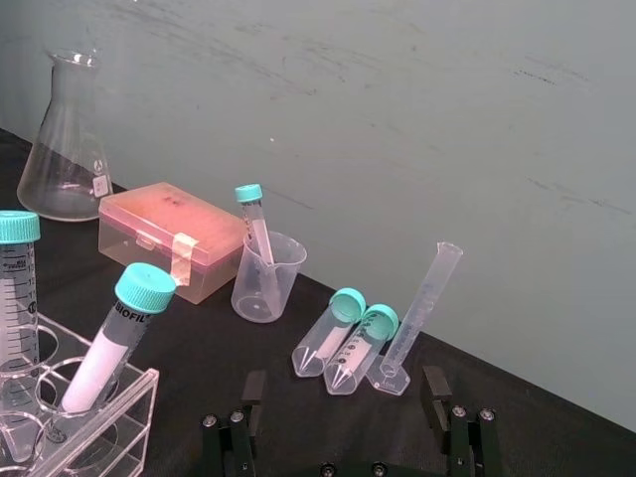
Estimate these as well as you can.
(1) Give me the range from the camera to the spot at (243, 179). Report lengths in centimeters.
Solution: 75.3
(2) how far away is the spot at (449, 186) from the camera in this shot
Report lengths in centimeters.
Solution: 62.1
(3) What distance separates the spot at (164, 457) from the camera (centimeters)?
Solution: 22.8
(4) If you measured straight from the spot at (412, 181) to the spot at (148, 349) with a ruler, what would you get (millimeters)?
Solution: 481
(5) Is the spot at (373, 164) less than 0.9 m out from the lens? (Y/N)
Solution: Y
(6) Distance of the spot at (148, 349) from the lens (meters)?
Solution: 0.293
